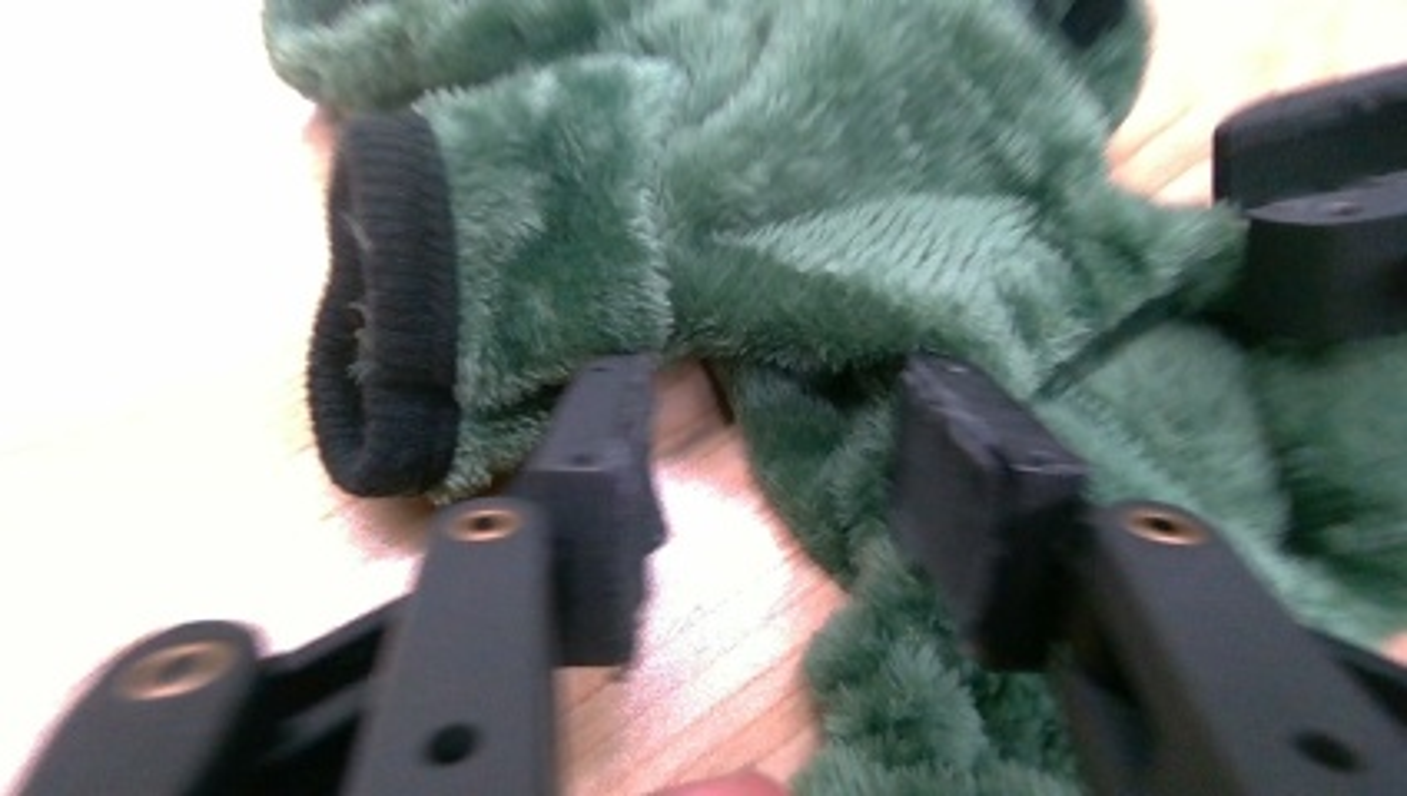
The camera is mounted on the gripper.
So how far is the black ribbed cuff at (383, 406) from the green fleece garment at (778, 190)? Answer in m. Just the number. 0.064
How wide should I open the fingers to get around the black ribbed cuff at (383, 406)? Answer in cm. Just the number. 1.7
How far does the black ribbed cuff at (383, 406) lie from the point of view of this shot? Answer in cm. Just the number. 9.4
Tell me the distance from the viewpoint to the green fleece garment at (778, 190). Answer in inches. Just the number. 4.3
